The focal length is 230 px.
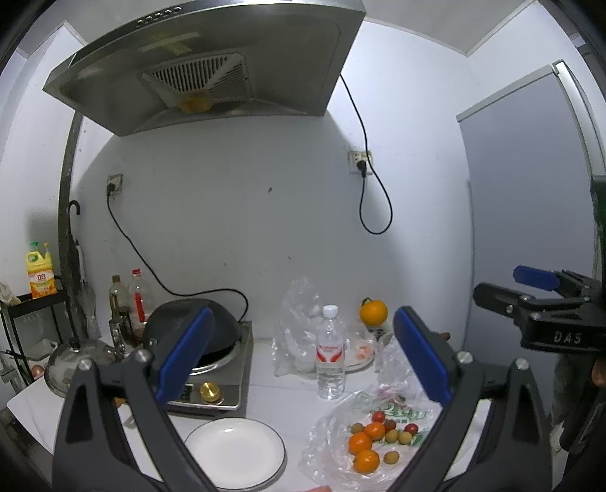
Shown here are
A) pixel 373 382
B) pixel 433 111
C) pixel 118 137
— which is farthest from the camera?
pixel 433 111

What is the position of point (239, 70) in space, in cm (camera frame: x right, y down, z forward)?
(-18.7, -52.5, 54.0)

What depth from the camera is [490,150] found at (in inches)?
20.07

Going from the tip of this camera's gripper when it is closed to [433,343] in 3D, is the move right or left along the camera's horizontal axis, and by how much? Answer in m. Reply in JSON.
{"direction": "right", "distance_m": 0.055}

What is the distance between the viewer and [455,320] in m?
0.87

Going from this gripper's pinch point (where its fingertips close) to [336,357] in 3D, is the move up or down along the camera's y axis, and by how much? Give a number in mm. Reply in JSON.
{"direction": "down", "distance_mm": 202}

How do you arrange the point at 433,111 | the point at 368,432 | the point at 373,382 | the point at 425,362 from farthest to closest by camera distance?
the point at 433,111 → the point at 373,382 → the point at 368,432 → the point at 425,362

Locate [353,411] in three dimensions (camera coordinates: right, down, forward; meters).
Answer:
(0.105, 0.337, 0.373)

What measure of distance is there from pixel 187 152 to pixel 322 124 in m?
0.52

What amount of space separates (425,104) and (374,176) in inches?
19.88

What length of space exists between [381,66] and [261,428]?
1.35 m

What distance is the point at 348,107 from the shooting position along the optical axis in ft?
2.62

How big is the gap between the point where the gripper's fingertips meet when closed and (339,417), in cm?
37.2

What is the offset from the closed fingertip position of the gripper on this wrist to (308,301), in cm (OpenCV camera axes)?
(1.9, 12.3, 50.7)

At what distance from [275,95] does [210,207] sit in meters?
0.46

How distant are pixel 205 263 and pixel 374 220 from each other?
0.63 metres

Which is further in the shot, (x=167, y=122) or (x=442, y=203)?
(x=442, y=203)

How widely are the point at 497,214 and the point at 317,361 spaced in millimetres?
677

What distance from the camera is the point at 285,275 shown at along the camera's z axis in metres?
0.80

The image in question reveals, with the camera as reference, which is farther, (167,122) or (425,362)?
(167,122)

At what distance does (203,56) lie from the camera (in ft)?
1.44

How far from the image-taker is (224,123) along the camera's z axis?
2.488ft

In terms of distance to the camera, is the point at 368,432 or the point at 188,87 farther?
the point at 188,87

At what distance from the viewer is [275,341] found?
562 millimetres

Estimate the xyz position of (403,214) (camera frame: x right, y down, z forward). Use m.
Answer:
(0.393, -0.117, 0.828)

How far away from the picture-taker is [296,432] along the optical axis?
341mm

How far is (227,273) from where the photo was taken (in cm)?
77.7
